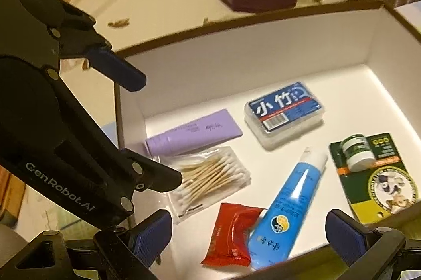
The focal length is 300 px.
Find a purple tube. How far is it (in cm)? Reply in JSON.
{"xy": [194, 133], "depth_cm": 34.4}
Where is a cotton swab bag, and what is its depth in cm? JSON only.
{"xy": [206, 181], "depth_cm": 31.4}
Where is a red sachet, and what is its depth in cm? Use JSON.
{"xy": [232, 237], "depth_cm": 26.2}
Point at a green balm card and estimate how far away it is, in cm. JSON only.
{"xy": [378, 181], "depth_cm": 31.9}
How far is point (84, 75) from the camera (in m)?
0.854
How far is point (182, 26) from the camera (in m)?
0.970
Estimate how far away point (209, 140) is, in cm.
34.9
